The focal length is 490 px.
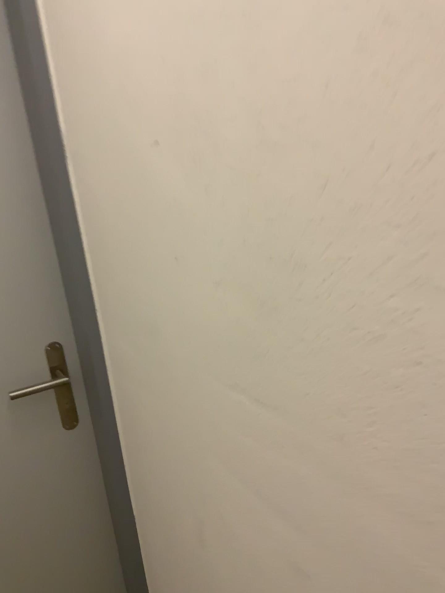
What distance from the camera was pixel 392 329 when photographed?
399 millimetres

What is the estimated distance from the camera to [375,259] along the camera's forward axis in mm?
396

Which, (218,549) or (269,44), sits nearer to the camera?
(269,44)

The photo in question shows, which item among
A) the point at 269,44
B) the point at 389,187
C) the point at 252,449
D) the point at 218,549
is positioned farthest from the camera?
the point at 218,549

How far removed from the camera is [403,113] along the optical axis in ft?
1.12

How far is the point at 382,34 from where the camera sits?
344 millimetres

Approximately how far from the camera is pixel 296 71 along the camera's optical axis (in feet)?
1.37

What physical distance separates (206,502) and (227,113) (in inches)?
24.7

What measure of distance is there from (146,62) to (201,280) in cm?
30

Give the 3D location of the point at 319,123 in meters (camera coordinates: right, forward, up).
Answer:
(0.08, 0.41, 0.14)

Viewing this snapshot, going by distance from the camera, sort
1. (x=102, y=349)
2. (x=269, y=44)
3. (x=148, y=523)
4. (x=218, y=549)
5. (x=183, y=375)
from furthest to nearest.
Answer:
1. (x=148, y=523)
2. (x=102, y=349)
3. (x=218, y=549)
4. (x=183, y=375)
5. (x=269, y=44)

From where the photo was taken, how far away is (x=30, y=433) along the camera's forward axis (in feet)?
3.84

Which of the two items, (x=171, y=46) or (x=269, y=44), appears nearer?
(x=269, y=44)

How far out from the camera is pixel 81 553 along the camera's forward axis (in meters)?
1.30

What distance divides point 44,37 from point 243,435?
32.0 inches

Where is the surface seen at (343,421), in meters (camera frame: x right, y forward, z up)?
(0.12, 0.48, -0.13)

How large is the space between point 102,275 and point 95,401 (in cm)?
34

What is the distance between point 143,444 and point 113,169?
0.57 m

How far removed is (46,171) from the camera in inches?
41.0

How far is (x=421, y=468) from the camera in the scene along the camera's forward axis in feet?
1.34

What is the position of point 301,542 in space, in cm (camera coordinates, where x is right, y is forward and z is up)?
(10, 60, -31)

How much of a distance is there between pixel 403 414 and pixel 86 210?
2.48 ft
